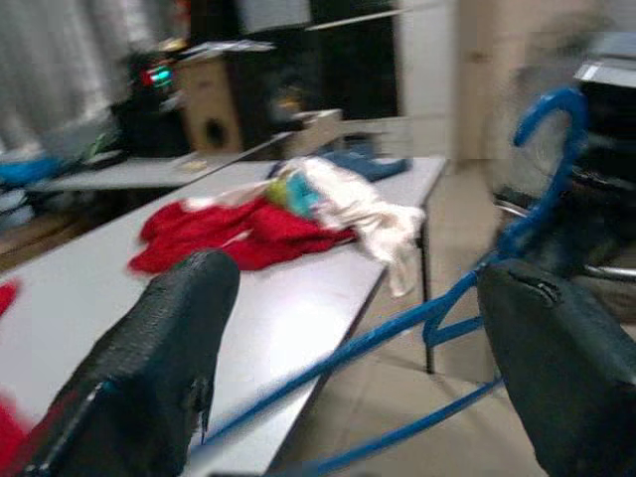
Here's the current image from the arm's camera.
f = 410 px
1. The spot at pixel 388,198 or the spot at pixel 172,282: which one is nearer the camera?
That's the spot at pixel 172,282.
2. The spot at pixel 283,242 from the spot at pixel 388,198, distance?
Approximately 26.9 centimetres.
3. the spot at pixel 369,168 vs the spot at pixel 283,242, which is further away
The spot at pixel 369,168.
4. Determine whether the spot at pixel 291,213 is located at a distance greater than 30 centimetres from the camera. (yes/no)
Yes.
5. Compute the depth of the spot at pixel 523,295 in camera coordinates.
Around 7.8 centimetres.
6. How distant is the spot at pixel 523,295 from the spot at pixel 291,213?
roughly 64.0 centimetres
7. Depth to the spot at pixel 432,176, please.
It's about 88.1 centimetres away.
